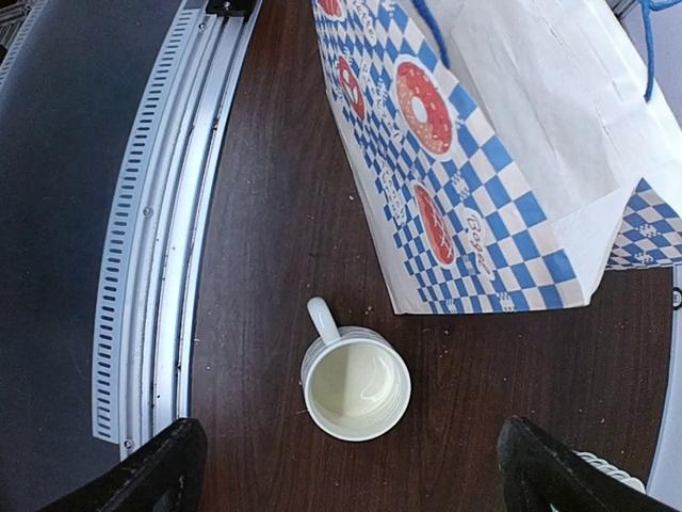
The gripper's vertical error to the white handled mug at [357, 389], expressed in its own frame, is 7 inches down.
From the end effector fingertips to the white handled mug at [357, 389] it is 11 inches.
